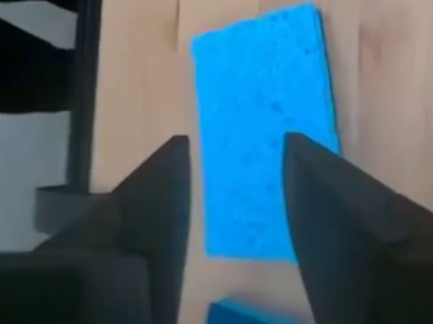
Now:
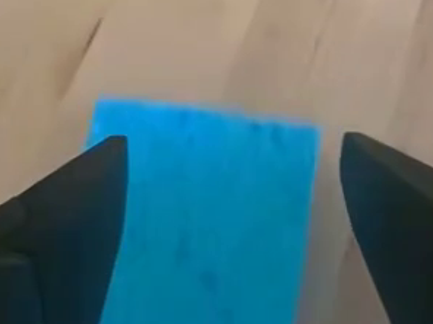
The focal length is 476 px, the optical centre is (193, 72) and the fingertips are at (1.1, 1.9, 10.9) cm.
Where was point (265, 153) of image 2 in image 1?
[284, 32]
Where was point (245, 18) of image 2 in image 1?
out of view
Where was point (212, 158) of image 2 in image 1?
[257, 46]
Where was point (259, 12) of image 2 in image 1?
out of view
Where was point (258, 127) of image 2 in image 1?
[275, 17]
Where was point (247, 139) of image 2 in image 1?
[272, 28]
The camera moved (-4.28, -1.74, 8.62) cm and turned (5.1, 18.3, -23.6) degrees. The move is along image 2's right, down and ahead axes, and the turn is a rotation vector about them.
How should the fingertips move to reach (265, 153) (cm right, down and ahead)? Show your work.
In image 1: (284, 32)
Lens distortion: small
Without the rotation = (284, 32) rotated by (-5.1, -18.3, 23.6) degrees = (134, 82)
Shift in x = 134 - 265 = -131 px
Pixels from centre = 134 - 193 = -59 px
Depth = (focal length * move right - pixels from centre * move ahead) / shift = (476 * (-4.28) - (-59) * 8.62) / (-131) = (-2037.28 - (-508.58)) / (-131) = -1528.7 / (-131) = 11.7 cm
Right of the camera = (x - centre x) * depth / focal length = (265 - 193) * 11.7 / 476 = 1.8 cm
Down from the camera = (y - centre y) * depth / focal length = (153 - 72) * 11.7 / 476 = 2.0 cm
Offset = (right, down, depth) - fingertips = (1.8, 2.0, 11.7) - (1.1, 1.9, 10.9) = (0.7, 0.1, 0.8) cm
Between the fingers? maybe
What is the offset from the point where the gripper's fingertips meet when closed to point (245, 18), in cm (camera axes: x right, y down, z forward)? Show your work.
In image 1: out of view, so can't triangulate
Depth by eye ~ 15.2 cm
Right of the camera = (x - centre x) * depth / focal length = (245 - 193) * 15.2 / 476 = 1.7 cm
Down from the camera = (y - centre y) * depth / focal length = (18 - 72) * 15.2 / 476 = -1.7 cm
Offset = (right, down, depth) - fingertips = (1.7, -1.7, 15.2) - (1.1, 1.9, 10.9) = (0.6, -3.6, 4.3) cm
Between the fingers? no
